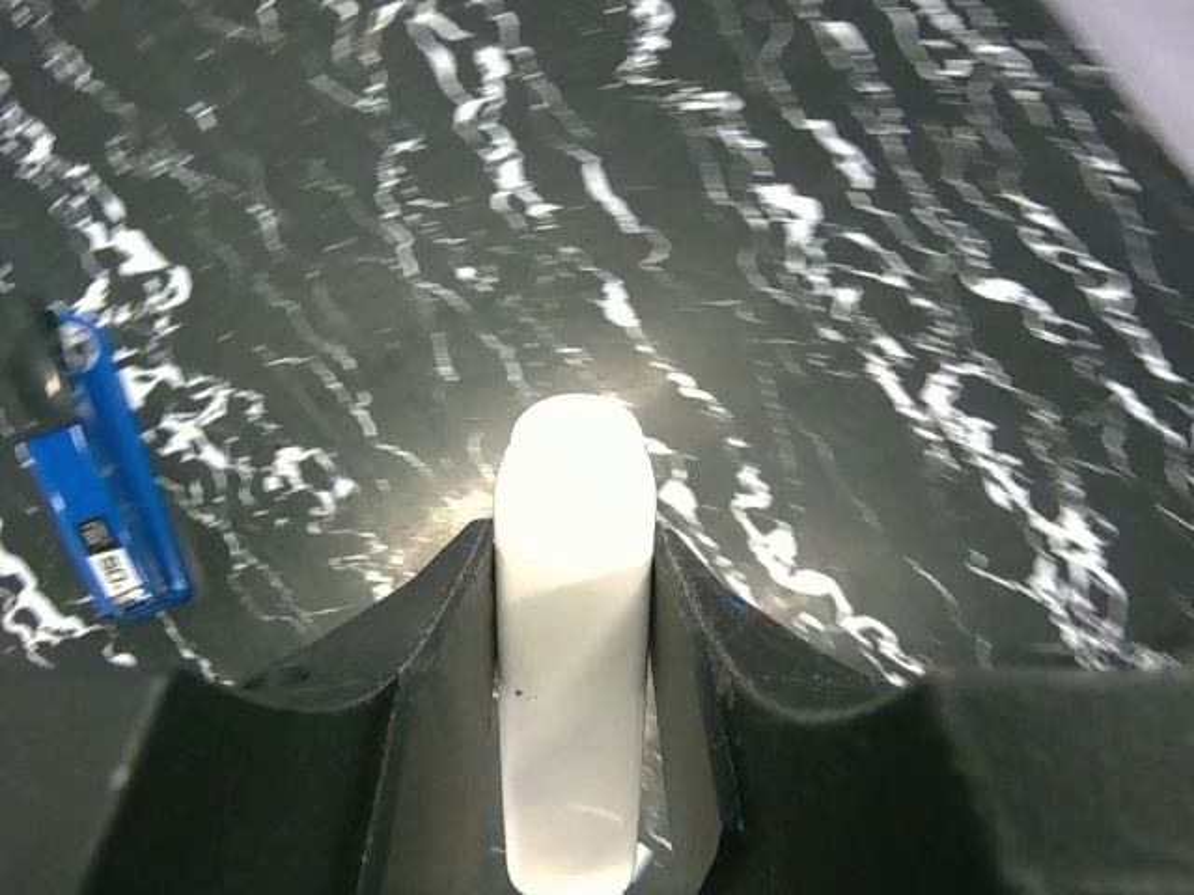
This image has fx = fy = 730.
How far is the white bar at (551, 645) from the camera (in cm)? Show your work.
True size ≈ 2.6 cm
Endpoints: (499, 645), (646, 645)
Apparent size = 646 - 499 = 147 px
Depth = focal length * true size / apparent size = 730 * 2.6 / 147 = 12.9 cm
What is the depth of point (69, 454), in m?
0.305
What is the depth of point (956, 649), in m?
0.402
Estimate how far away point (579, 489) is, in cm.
12.4
